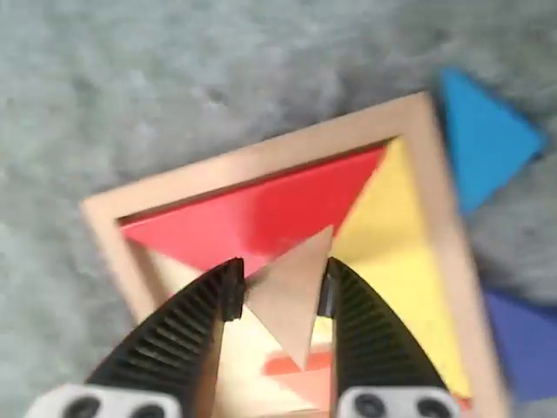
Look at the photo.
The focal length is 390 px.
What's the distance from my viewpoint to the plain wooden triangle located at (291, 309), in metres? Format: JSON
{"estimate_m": 0.106}
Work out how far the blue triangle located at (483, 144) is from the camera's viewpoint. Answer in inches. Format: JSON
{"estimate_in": 4.5}
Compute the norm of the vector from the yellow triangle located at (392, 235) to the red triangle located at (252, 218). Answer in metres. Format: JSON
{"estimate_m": 0.046}
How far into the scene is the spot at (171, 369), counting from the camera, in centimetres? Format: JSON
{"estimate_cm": 8.3}
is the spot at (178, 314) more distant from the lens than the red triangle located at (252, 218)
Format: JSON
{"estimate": false}
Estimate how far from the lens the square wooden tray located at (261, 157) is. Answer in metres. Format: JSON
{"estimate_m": 0.127}
